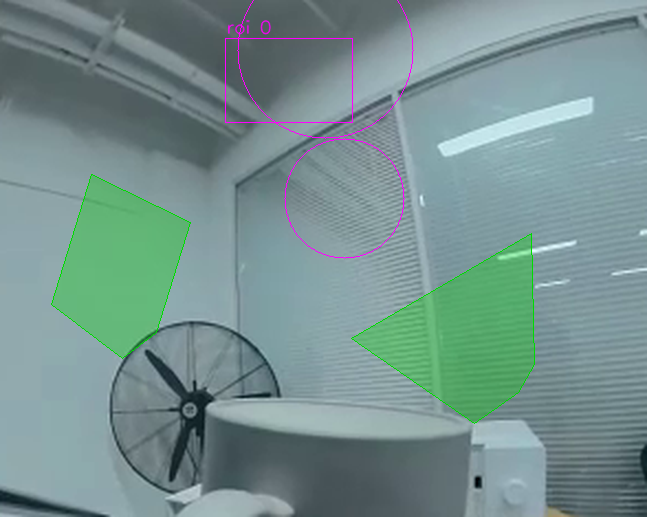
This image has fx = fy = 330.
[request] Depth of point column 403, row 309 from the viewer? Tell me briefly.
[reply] Roughly 1.24 m.
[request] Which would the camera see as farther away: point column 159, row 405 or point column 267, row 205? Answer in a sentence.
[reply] I'd go with point column 267, row 205.
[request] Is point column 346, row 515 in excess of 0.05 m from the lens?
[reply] Yes
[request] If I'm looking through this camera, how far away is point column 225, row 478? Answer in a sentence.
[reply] I'd say 0.08 m.
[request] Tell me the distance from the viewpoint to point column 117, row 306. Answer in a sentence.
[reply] Point column 117, row 306 sits about 1.53 m away.
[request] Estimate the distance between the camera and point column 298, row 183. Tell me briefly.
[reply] Somewhere near 1.78 m.
